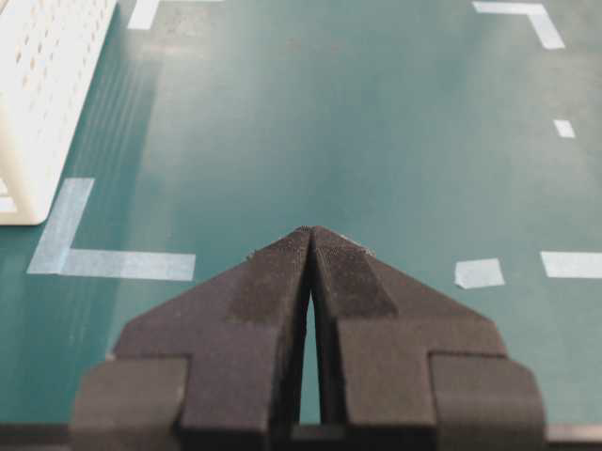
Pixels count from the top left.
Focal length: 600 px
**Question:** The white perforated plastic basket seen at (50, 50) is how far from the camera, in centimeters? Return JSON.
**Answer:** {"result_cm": 33.1}

